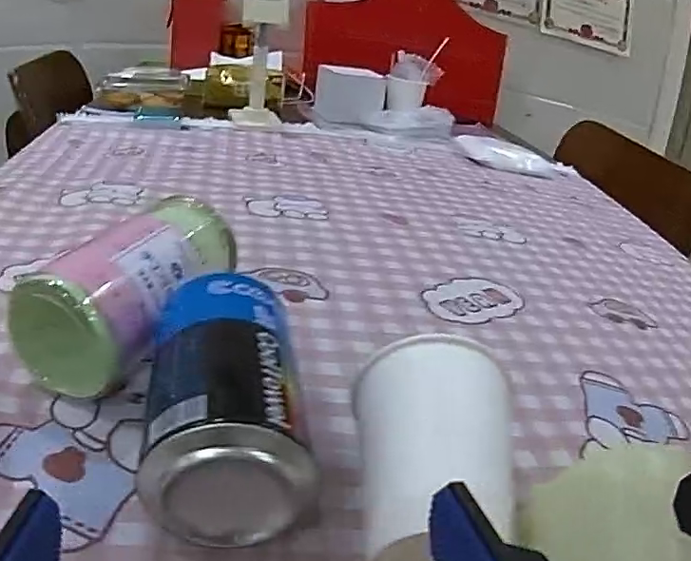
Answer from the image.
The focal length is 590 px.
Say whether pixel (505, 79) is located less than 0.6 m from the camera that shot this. Nope
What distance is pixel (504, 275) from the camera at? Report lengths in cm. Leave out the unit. 50
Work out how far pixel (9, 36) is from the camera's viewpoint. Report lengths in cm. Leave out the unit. 115
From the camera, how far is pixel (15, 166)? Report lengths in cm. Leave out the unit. 57
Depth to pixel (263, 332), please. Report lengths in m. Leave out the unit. 0.24
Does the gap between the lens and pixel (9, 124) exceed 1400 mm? Nope
